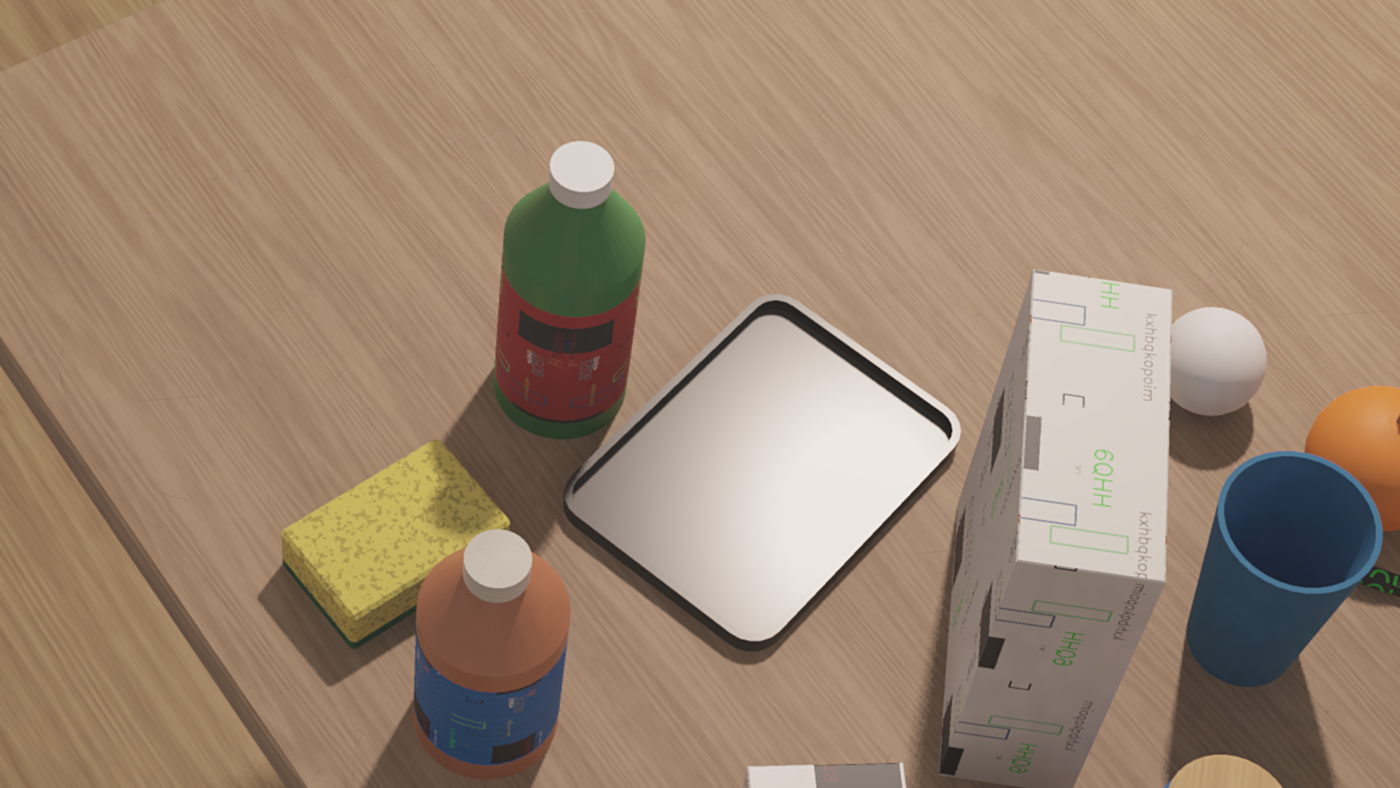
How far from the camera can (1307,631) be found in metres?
1.406

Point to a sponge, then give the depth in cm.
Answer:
[386,540], 142.4 cm

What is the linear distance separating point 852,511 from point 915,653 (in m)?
0.085

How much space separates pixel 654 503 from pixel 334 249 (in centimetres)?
22.8

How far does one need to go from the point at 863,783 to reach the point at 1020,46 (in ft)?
1.641

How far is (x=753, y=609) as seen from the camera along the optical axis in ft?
4.774

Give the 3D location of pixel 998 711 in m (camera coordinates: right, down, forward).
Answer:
(0.138, 0.147, 1.358)

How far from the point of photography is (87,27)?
2.743 m

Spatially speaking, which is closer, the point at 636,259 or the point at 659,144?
the point at 636,259

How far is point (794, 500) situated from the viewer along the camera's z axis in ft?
4.899

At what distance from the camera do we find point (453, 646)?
1.307 m

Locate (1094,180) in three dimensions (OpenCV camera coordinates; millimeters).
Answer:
(220, -119, 1634)

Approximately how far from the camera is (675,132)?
5.329 ft

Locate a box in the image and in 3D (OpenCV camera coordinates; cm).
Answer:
(1059, 531), at (15.4, 5.9, 125.9)

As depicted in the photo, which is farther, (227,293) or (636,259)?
(227,293)

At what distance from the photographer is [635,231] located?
141.2cm

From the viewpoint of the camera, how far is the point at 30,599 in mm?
2400

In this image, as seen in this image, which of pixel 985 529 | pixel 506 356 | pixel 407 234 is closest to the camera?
pixel 985 529

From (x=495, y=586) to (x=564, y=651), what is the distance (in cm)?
7.0
